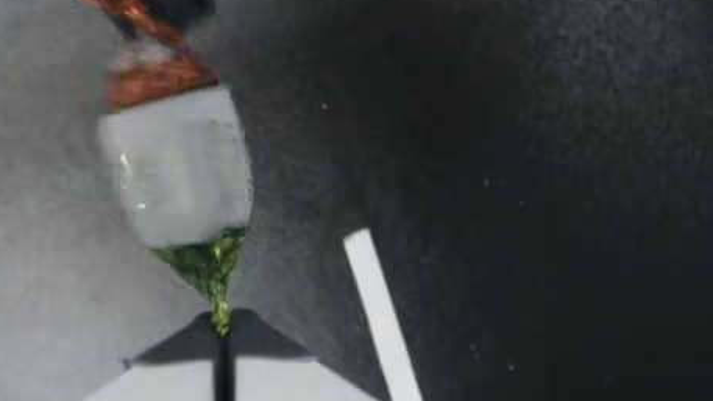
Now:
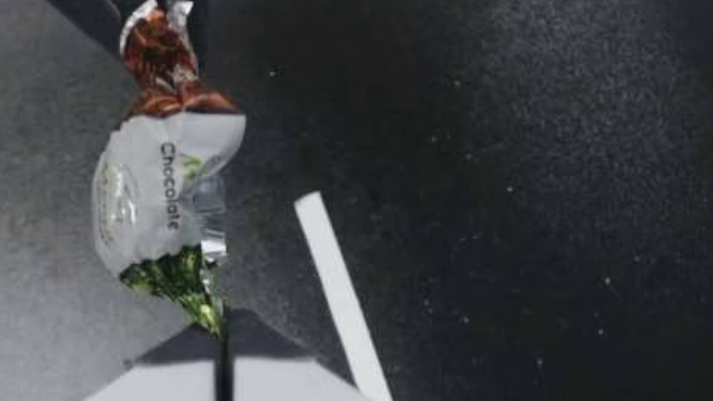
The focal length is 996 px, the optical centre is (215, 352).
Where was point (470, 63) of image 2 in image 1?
[526, 107]
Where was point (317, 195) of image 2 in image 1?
[366, 233]
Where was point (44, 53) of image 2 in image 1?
[91, 70]
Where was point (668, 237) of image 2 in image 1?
out of view
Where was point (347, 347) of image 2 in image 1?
[392, 389]
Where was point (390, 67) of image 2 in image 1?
[445, 107]
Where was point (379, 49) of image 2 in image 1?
[434, 87]
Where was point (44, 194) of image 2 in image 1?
[90, 214]
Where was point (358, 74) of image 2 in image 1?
[411, 111]
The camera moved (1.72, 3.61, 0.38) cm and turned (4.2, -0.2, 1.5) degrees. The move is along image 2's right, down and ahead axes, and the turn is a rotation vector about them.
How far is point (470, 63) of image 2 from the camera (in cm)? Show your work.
Match in image 1: (526, 107)
Lens distortion: small
Corrected for the turn = (526, 107) rotated by (-4.2, 0.2, -1.5) degrees = (520, 175)
Parallax in y = 175 - 63 = 112 px
Pixels from centre = 175 - 352 = -177 px
Depth = (focal length · move down - pixels from centre · move ahead) / parallax = (996 · 3.61 - (-177) · 0.38) / 112 = (3595.56 - (-67.26)) / 112 = 3662.82 / 112 = 32.7 cm
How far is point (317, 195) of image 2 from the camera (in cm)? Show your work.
Match in image 1: (366, 233)
Lens distortion: small
Corrected for the turn = (366, 233) rotated by (-4.2, 0.2, -1.5) degrees = (366, 303)
Parallax in y = 303 - 195 = 108 px
Pixels from centre = 303 - 352 = -49 px
Depth = (focal length · move down - pixels from centre · move ahead) / parallax = (996 · 3.61 - (-49) · 0.38) / 108 = (3595.56 - (-18.62)) / 108 = 3614.18 / 108 = 33.5 cm
